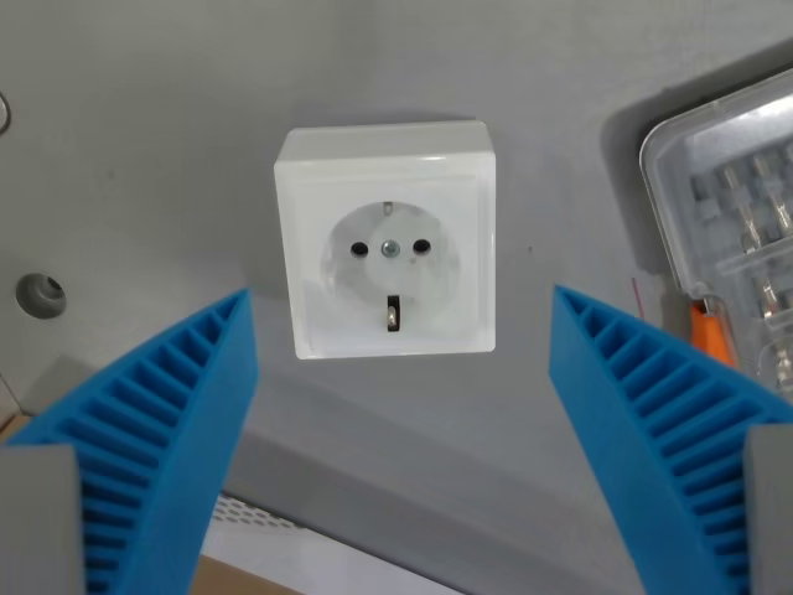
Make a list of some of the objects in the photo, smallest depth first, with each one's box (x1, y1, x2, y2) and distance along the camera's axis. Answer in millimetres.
white power socket: [275, 121, 496, 358], 226 mm
clear plastic case: [641, 71, 793, 395], 236 mm
metal screwdriver bit: [719, 165, 763, 253], 243 mm
metal screwdriver bit: [755, 275, 781, 319], 250 mm
orange tool handle: [690, 305, 735, 367], 256 mm
brown cardboard box: [0, 415, 31, 443], 283 mm

